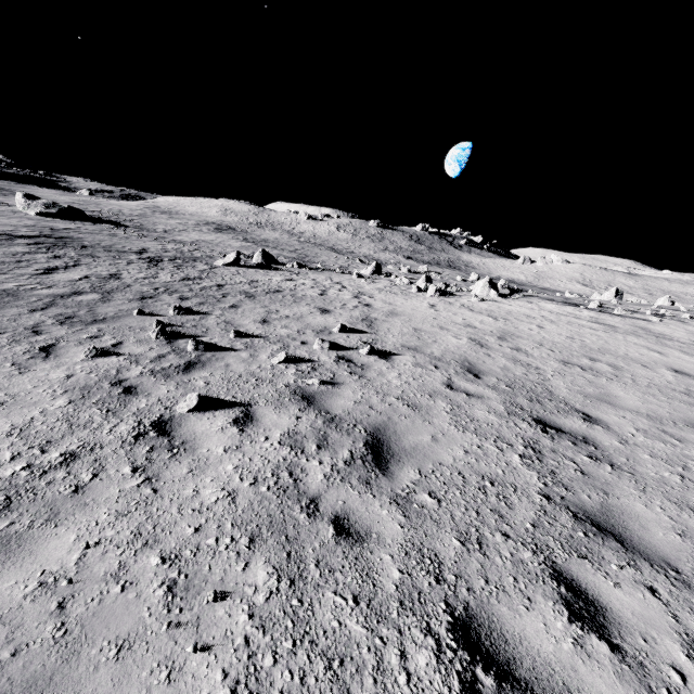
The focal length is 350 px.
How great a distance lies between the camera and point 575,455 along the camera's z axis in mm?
4906

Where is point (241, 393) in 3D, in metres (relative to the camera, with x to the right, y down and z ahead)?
(-1.75, 0.76, 5.73)

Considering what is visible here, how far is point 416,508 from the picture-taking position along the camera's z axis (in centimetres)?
364

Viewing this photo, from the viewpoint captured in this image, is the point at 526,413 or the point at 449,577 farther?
the point at 526,413

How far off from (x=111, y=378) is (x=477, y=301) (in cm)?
1640

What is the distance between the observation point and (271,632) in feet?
7.79

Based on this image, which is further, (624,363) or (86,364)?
(624,363)

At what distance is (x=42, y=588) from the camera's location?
8.14ft

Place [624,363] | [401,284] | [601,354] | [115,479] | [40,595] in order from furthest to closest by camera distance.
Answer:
[401,284], [601,354], [624,363], [115,479], [40,595]

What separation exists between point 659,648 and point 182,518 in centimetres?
392

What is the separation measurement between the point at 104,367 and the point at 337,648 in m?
5.97

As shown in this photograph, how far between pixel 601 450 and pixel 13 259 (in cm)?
2286

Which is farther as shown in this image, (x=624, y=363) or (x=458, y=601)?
(x=624, y=363)

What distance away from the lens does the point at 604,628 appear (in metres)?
2.66

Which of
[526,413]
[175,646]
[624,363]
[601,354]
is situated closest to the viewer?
[175,646]

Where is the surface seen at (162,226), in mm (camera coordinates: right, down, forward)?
(-29055, -19001, 54531)

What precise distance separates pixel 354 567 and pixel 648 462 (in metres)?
4.70

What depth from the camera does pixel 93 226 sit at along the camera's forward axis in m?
42.0

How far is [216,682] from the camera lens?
2.08m

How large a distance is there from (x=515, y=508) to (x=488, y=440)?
4.38ft

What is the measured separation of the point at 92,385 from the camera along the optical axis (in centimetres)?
546

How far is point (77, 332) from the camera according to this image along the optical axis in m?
7.83

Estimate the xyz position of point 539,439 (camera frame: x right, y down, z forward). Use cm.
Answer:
(290, 140, 523)
